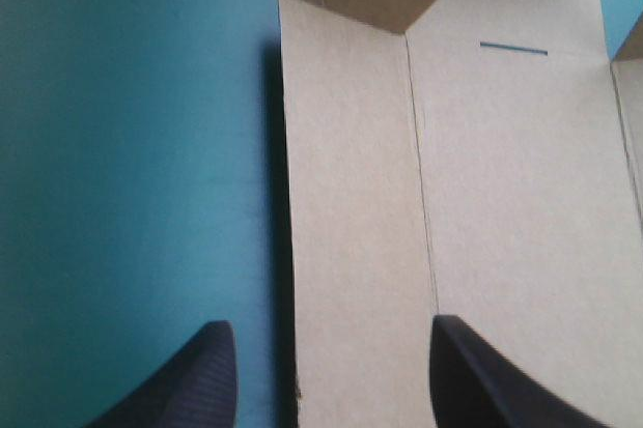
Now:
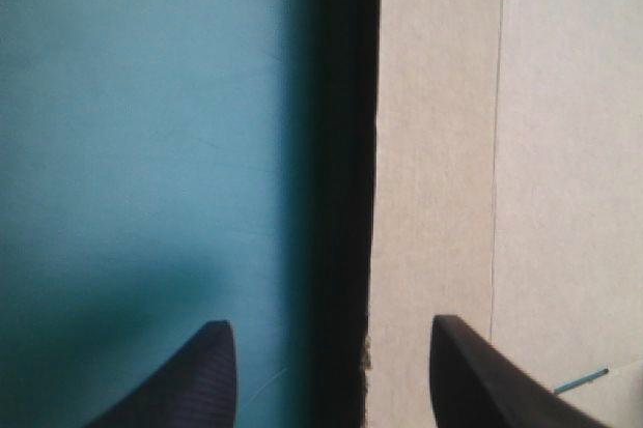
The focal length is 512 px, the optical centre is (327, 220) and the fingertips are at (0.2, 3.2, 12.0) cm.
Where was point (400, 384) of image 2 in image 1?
[331, 413]
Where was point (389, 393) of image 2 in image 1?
[320, 417]
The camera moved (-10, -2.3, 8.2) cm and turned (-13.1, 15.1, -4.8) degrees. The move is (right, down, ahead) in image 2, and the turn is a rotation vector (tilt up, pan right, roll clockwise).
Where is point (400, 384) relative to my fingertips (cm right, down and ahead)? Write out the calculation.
Same point in image 1: (331, 413)
Lens distortion: small
Without the rotation = (331, 413) rotated by (13.1, -15.1, 4.8) degrees = (185, 286)
Parallax in x = 185 - 400 = -215 px
Pixels from centre = 185 - 327 = -142 px
Depth = (focal length * move right - pixels from centre * move ahead) / parallax = (512 * (-10) - (-142) * 8.2) / (-215) = (-5120 - (-1164.4)) / (-215) = -3955.6 / (-215) = 18.4 cm
Right of the camera = (x - centre x) * depth / focal length = (400 - 327) * 18.4 / 512 = 2.6 cm
Down from the camera = (y - centre y) * depth / focal length = (384 - 220) * 18.4 / 512 = 5.9 cm
Offset = (right, down, depth) - fingertips = (2.6, 5.9, 18.4) - (0.2, 3.2, 12.0) = (2.4, 2.7, 6.4) cm
Would closing now pinch that exact spot? no
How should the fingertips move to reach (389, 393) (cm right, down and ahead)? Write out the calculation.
Same point in image 1: (320, 417)
Lens distortion: small
Without the rotation = (320, 417) rotated by (13.1, -15.1, 4.8) degrees = (174, 289)
Parallax in x = 174 - 389 = -215 px
Pixels from centre = 174 - 327 = -153 px
Depth = (focal length * move right - pixels from centre * move ahead) / parallax = (512 * (-10) - (-153) * 8.2) / (-215) = (-5120 - (-1254.6)) / (-215) = -3865.4 / (-215) = 18.0 cm
Right of the camera = (x - centre x) * depth / focal length = (389 - 327) * 18.0 / 512 = 2.2 cm
Down from the camera = (y - centre y) * depth / focal length = (393 - 220) * 18.0 / 512 = 6.1 cm
Offset = (right, down, depth) - fingertips = (2.2, 6.1, 18.0) - (0.2, 3.2, 12.0) = (2.0, 2.9, 6.0) cm
Would closing now pinch that exact spot? no
